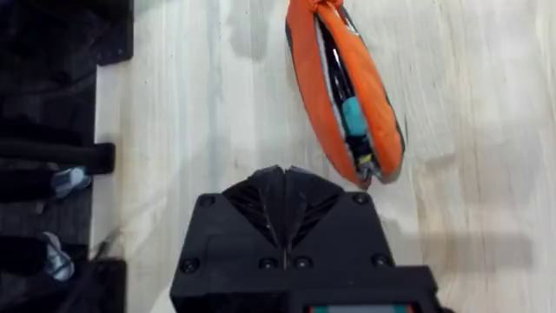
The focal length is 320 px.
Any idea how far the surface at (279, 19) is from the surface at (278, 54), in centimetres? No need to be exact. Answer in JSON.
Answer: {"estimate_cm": 5}
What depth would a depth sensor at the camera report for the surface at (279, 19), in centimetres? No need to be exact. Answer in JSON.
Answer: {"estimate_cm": 42}
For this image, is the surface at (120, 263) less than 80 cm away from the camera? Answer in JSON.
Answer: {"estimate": true}
